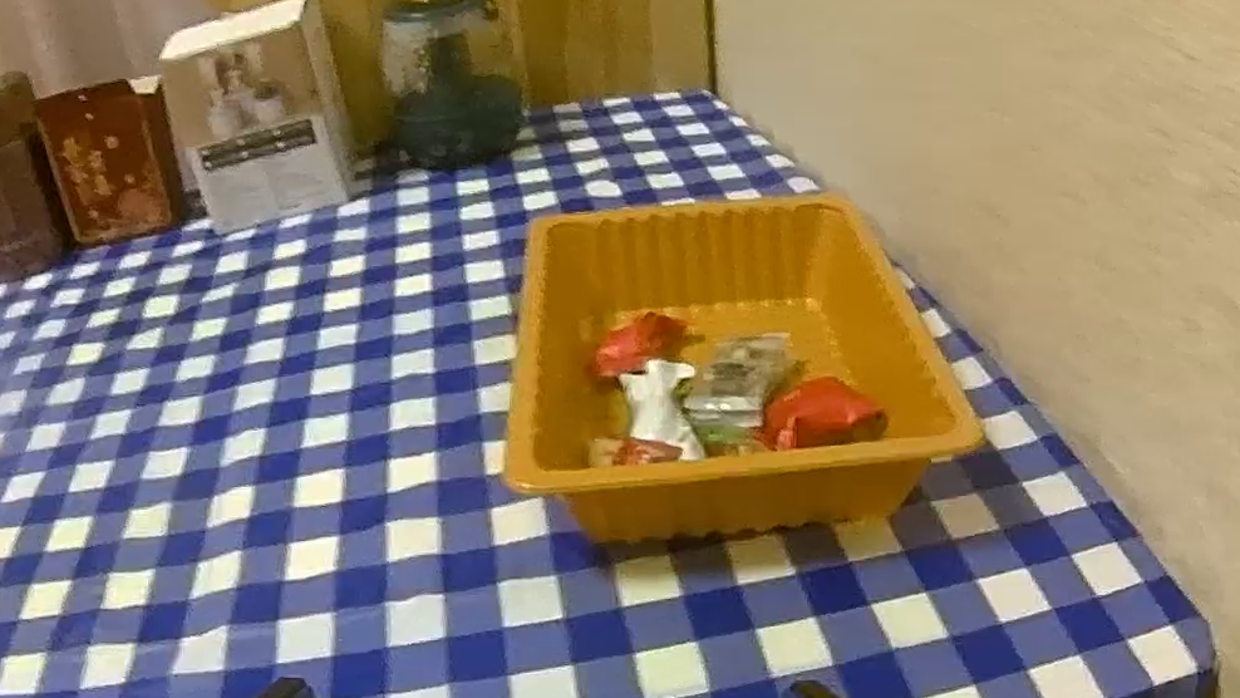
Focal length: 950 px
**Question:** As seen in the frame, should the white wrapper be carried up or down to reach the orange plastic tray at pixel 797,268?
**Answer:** Up.

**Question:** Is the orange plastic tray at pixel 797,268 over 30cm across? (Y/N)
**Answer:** N.

